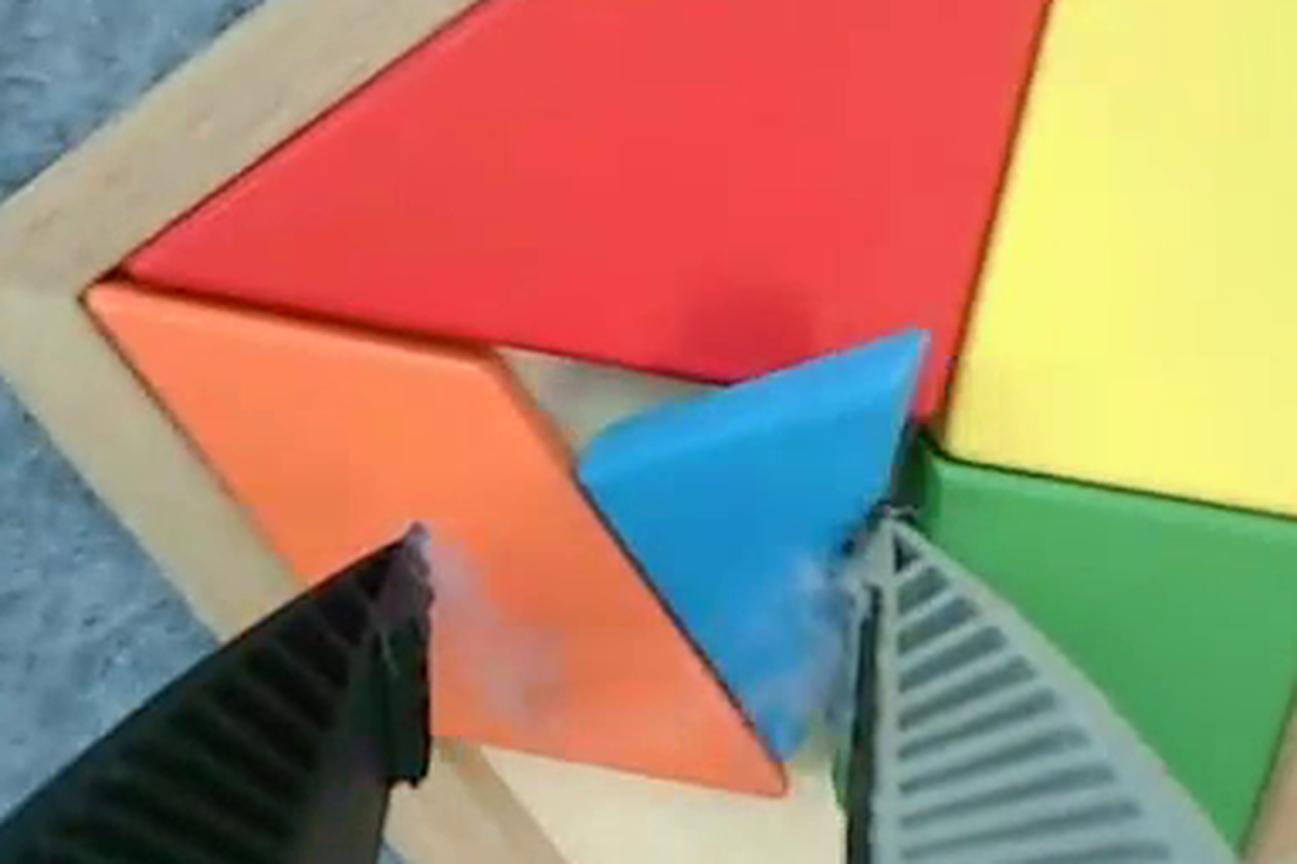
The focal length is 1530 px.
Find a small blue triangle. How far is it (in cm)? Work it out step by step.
Pixel: (750, 492)
Edges: (576, 460), (848, 545)
Apparent span = √((848 - 576)² + (545 - 460)²) = 285 px
True span ≈ 2.3 cm
Depth = focal length · true span / apparent span = 1530 · 2.3 / 285 = 12.3 cm
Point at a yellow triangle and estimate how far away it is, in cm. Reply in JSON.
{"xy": [1258, 225], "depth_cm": 11.5}
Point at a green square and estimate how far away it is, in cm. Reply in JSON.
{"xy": [1139, 591], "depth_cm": 12.4}
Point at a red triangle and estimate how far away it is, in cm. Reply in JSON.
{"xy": [750, 83], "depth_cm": 11.6}
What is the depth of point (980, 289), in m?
0.119
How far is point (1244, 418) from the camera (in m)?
0.120
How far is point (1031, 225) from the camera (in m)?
0.117
